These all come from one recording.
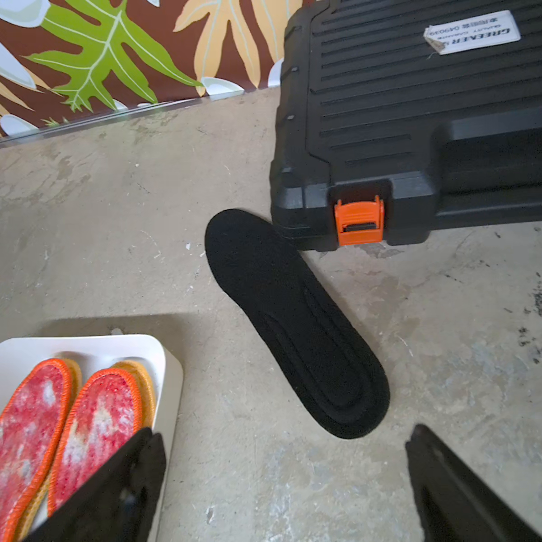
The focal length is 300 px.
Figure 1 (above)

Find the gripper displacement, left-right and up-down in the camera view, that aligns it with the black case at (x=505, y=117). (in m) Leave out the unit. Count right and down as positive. 0.157, -0.082
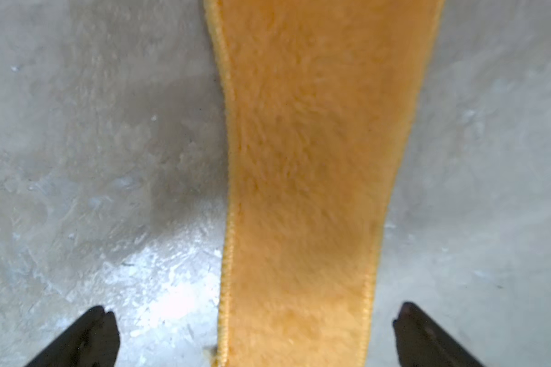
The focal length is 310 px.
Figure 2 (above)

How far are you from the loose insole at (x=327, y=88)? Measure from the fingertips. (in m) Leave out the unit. 0.076
